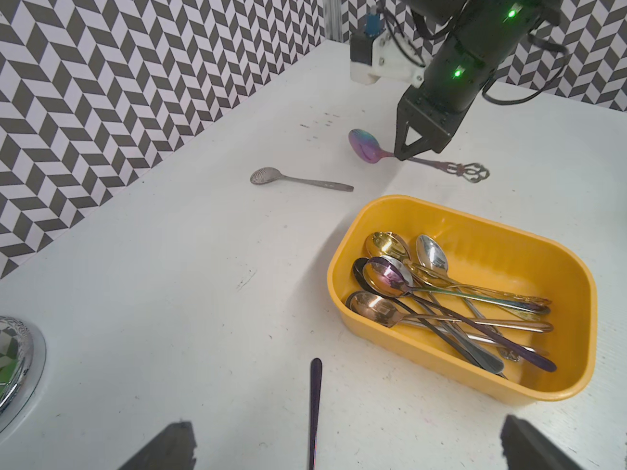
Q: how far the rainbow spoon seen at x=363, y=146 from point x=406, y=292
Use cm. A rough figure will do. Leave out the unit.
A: 24
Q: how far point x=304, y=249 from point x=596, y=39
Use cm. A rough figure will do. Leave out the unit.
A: 63
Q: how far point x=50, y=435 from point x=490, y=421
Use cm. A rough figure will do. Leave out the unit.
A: 43
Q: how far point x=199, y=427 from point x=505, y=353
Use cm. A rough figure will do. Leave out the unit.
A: 31
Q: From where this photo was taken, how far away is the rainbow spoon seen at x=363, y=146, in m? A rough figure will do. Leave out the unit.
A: 0.50
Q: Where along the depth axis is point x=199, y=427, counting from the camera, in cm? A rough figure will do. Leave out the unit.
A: 32
